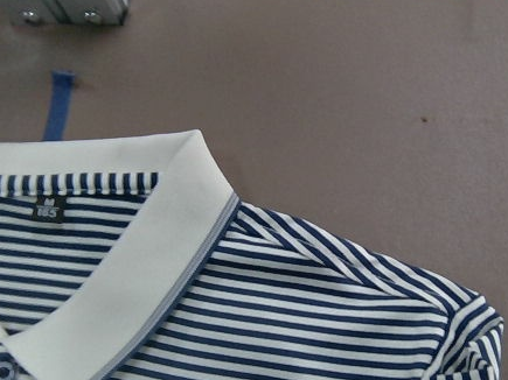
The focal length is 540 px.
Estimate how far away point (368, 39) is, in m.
0.279
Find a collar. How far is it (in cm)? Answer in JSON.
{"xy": [79, 343], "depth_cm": 23.5}
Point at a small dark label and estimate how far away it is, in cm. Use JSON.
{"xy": [49, 209], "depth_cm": 25.5}
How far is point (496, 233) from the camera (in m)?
0.249
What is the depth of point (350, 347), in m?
0.234
